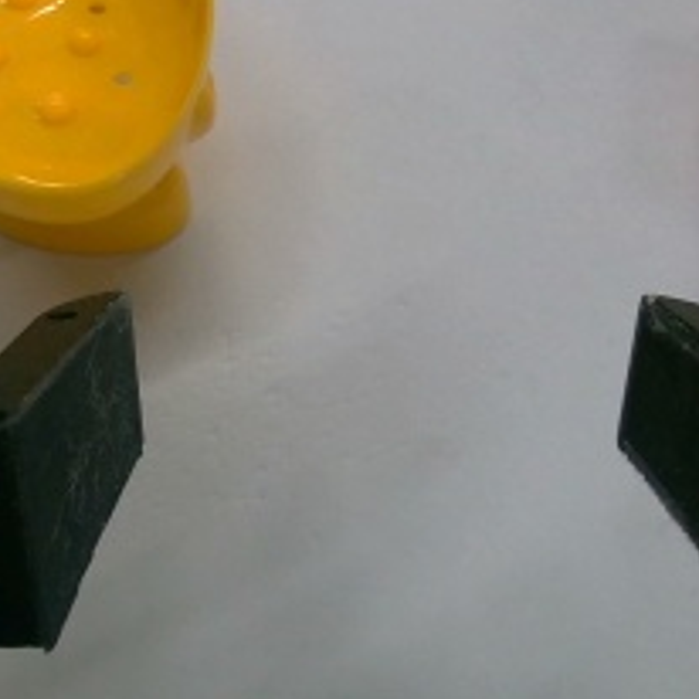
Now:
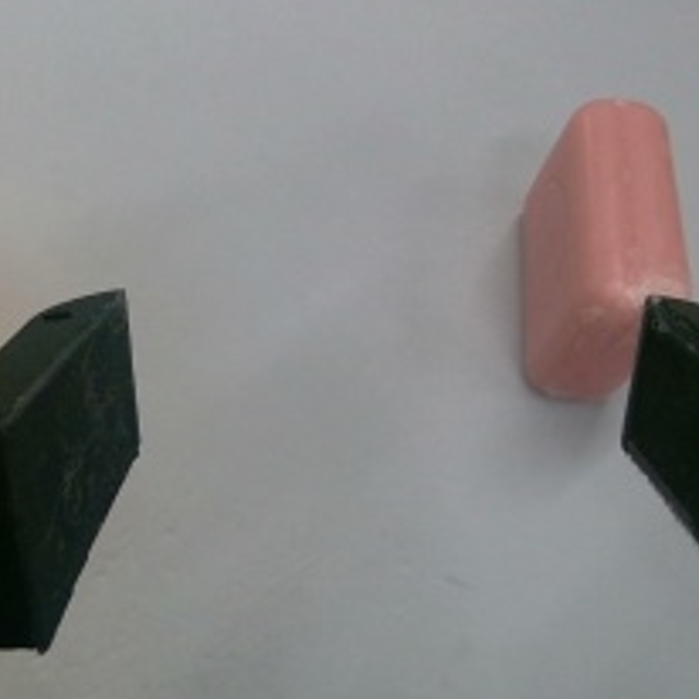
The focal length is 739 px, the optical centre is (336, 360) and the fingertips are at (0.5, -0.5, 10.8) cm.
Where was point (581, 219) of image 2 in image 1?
out of view
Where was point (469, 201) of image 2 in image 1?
[692, 62]
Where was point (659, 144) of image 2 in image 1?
out of view
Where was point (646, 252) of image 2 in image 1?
out of view
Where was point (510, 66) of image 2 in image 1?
out of view
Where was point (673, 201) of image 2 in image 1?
out of view
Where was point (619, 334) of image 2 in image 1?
out of view
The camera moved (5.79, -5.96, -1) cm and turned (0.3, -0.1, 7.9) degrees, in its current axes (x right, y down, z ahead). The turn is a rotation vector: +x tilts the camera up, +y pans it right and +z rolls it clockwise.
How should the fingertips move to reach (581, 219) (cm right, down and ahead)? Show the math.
In image 1: out of view, so can't triangulate
Depth by eye ≈ 19.8 cm
Right of the camera = (x − centre x) × depth / focal length = (581 − 336) × 19.8 / 739 = 6.6 cm
Down from the camera = (y − centre y) × depth / focal length = (219 − 360) × 19.8 / 739 = -3.8 cm
Offset = (right, down, depth) − fingertips = (6.6, -3.8, 19.8) − (0.5, -0.5, 10.8) = (6.1, -3.3, 9.0) cm
Would the fingertips close on that exact spot? no
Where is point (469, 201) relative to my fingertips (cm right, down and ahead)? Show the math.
In image 1: (692, 62)
Lens distortion: small
With the camera's turn undone = (692, 62) rotated by (-0.3, 0.1, -7.9) degrees = (649, 20)
Parallax in y = 20 − 201 = -181 px
Pixels from centre = 20 − 360 = -340 px
Depth = (focal length × move down − pixels from centre × move ahead) / parallax = (739 × (-5.96) − (-340) × (-1)) / (-181) = (-4404.44 − 340) / (-181) = -4744.44 / (-181) = 26.2 cm
Right of the camera = (x − centre x) × depth / focal length = (469 − 336) × 26.2 / 739 = 4.7 cm
Down from the camera = (y − centre y) × depth / focal length = (201 − 360) × 26.2 / 739 = -5.6 cm
Offset = (right, down, depth) − fingertips = (4.7, -5.6, 26.2) − (0.5, -0.5, 10.8) = (4.2, -5.1, 15.4) cm
Would the fingertips close on that exact spot? no
